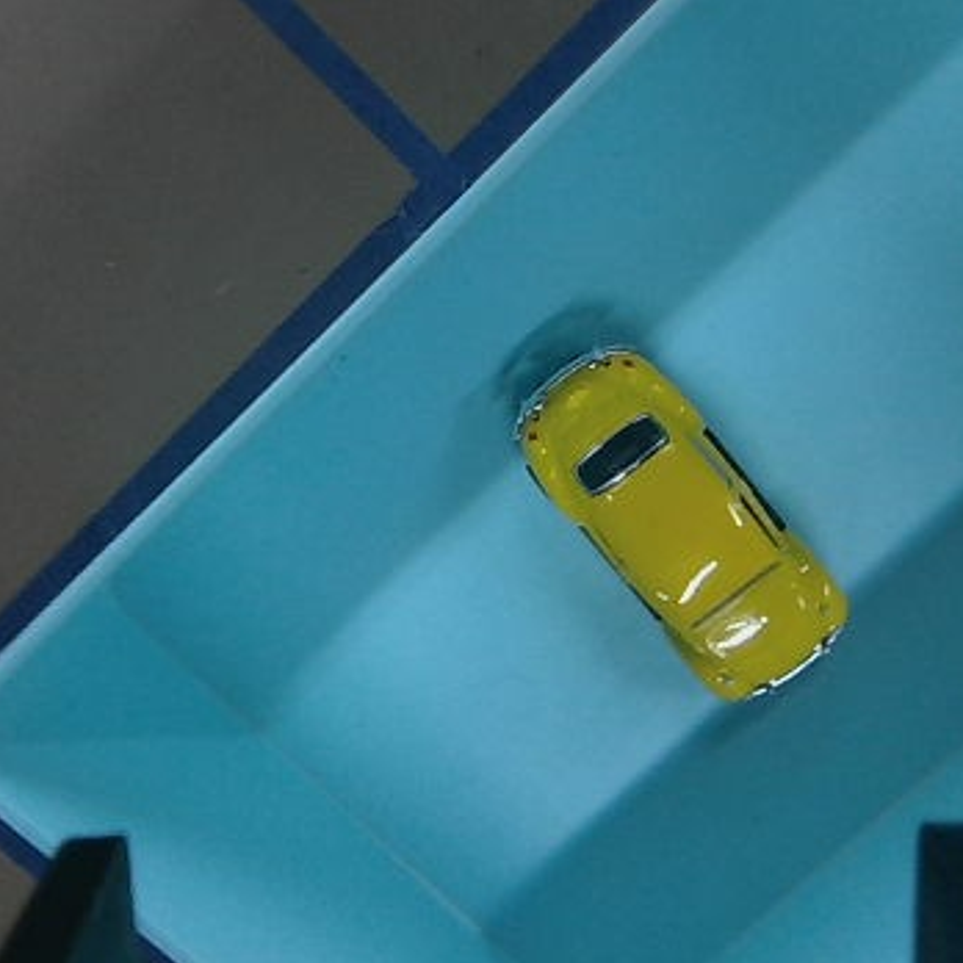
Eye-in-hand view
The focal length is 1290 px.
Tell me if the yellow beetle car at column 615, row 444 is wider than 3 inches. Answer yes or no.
No.
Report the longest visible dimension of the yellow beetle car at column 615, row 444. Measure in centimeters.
10.2 centimeters or so.
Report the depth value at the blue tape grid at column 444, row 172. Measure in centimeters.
Maybe 35.5 centimeters.
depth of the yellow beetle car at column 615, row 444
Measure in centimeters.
About 32.9 centimeters.
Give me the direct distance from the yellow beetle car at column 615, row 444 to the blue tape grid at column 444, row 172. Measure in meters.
Straight line: 0.089 meters.
